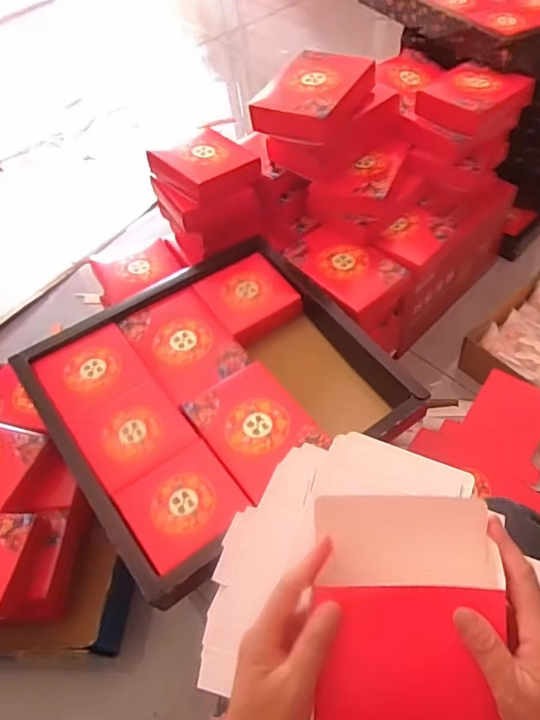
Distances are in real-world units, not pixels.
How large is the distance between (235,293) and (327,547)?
0.592 m

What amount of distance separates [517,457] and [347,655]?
61.0 cm

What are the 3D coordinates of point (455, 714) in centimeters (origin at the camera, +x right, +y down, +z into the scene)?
(12.3, 23.7, 32.8)

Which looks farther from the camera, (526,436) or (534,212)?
(534,212)

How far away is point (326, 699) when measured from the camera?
0.339 m

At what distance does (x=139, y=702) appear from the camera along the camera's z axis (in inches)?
30.96

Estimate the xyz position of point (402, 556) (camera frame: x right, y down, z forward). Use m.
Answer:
(0.093, 0.137, 0.354)

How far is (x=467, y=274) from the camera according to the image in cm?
112.2

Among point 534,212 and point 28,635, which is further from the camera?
point 534,212

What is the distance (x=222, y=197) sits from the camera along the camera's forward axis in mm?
941

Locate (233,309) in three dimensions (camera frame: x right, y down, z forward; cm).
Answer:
(-4.9, -7.7, 88.0)

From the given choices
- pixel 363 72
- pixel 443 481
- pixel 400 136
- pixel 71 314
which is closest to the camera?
pixel 443 481

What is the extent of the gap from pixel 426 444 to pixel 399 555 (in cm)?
53.3

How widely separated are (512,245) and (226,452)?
35.45 inches

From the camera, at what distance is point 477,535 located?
0.346 m

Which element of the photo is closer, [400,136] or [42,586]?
[42,586]

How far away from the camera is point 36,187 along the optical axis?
68.31 inches

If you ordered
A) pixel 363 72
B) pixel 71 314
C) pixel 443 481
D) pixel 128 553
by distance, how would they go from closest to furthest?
pixel 443 481 → pixel 128 553 → pixel 363 72 → pixel 71 314

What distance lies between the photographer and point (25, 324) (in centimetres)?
134.4

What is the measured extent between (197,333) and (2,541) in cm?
40.0

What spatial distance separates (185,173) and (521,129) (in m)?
0.752

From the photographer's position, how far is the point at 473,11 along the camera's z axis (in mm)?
1037

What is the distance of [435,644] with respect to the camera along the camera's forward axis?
33.9 cm
